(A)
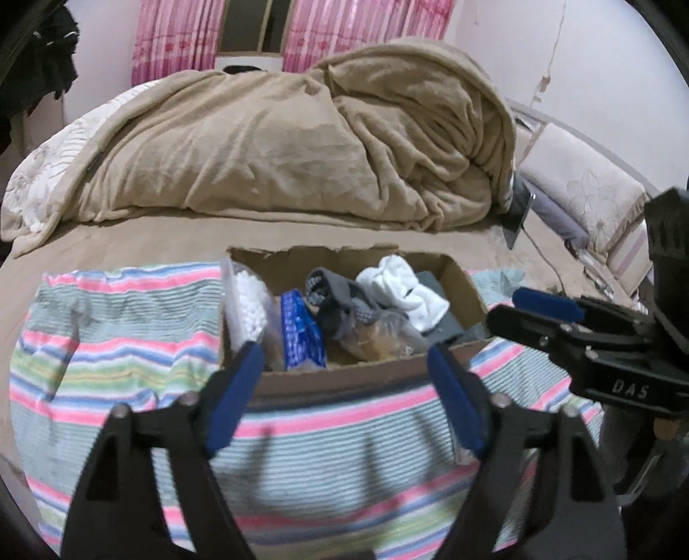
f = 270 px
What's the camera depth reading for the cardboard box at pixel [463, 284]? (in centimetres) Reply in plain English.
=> Maybe 28.2cm.
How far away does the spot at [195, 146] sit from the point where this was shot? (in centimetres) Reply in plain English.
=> It's 33.3cm away.
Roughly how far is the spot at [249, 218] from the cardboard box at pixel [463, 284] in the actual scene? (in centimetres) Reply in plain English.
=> It's about 33.9cm.
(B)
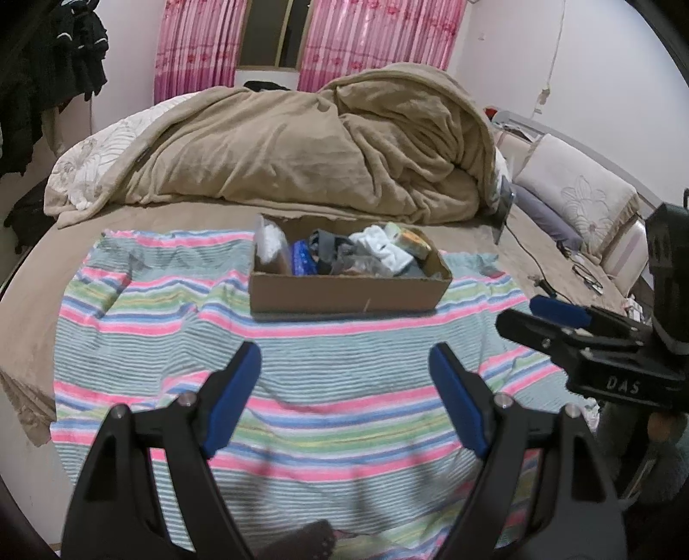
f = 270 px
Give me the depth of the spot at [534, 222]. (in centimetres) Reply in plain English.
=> Somewhere near 100.5cm.
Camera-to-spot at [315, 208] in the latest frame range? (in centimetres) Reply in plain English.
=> Close to 55.9cm.
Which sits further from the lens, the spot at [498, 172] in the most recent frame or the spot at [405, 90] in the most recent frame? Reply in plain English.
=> The spot at [498, 172] in the most recent frame is more distant.
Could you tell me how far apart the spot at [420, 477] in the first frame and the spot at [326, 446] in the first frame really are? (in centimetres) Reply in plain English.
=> approx 9.3cm
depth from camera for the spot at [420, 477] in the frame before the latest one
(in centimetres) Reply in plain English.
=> I'd say 18.0cm.
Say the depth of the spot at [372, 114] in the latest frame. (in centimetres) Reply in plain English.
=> Close to 55.5cm.
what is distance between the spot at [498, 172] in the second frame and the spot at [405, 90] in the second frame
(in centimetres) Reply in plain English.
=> 44.1cm
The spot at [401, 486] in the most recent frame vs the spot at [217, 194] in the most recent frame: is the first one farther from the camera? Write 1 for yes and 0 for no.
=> 0
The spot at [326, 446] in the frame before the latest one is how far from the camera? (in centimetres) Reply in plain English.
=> Close to 18.5cm.
